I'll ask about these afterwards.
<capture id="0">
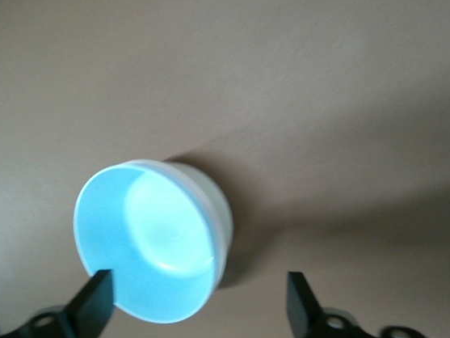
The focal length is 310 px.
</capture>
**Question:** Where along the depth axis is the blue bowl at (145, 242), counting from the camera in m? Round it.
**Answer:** 0.28 m

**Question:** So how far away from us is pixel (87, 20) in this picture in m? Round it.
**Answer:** 0.27 m

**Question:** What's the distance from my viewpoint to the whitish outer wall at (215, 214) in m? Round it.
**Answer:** 0.22 m

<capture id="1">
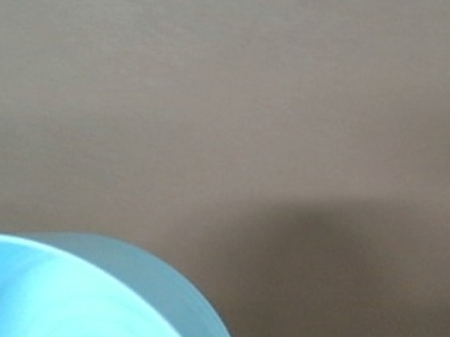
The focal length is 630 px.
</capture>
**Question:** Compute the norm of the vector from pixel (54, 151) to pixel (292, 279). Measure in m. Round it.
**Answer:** 0.13 m

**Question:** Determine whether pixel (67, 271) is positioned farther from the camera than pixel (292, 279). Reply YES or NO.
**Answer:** NO

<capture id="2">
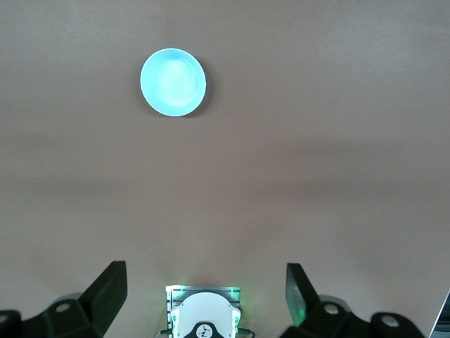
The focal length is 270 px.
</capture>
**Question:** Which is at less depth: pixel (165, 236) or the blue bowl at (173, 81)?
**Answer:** the blue bowl at (173, 81)

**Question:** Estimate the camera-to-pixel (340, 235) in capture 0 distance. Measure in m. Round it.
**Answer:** 0.23 m

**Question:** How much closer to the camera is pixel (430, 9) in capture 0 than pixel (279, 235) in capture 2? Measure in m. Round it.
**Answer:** 0.48 m

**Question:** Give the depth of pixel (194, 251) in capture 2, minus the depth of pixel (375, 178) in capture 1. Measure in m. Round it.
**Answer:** 0.41 m

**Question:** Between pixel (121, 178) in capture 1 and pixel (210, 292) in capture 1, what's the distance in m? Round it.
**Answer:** 0.07 m

